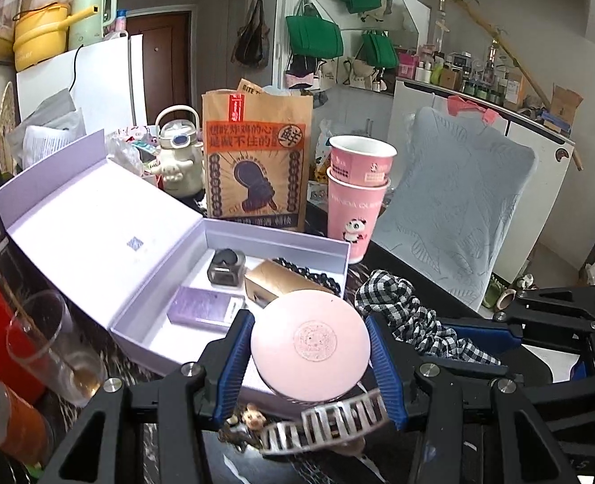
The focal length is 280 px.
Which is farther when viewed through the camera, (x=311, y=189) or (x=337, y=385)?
(x=311, y=189)

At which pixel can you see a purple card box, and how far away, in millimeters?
[205, 306], 308 millimeters

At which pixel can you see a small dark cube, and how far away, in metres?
[226,264], 0.347 metres

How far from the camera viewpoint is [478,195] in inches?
27.79

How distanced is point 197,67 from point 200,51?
0.786ft

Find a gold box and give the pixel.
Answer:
[279, 283]

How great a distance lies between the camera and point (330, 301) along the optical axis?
4.52 inches

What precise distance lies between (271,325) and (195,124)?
1.758ft

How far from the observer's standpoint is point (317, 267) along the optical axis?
0.388 m

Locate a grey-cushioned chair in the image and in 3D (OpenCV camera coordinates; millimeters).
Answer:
(455, 216), at (493, -81, 755)

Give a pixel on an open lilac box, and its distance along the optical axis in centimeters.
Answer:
[303,241], 37.4 centimeters

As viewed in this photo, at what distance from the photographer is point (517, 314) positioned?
10.9 cm

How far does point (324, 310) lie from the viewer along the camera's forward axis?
112 millimetres

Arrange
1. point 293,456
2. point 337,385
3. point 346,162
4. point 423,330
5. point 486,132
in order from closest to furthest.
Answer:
point 337,385
point 423,330
point 293,456
point 346,162
point 486,132

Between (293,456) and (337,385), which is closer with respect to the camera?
(337,385)

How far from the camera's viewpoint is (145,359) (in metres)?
0.232

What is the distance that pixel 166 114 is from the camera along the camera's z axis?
1.530 feet

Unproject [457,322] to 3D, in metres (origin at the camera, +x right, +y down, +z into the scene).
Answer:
(0.083, 0.042, 0.121)

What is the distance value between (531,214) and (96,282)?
173.0cm

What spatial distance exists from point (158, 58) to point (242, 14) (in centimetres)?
158.0

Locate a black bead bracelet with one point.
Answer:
(308, 272)

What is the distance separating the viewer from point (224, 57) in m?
2.329

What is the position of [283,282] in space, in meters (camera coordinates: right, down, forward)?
(-0.016, 0.047, 0.317)
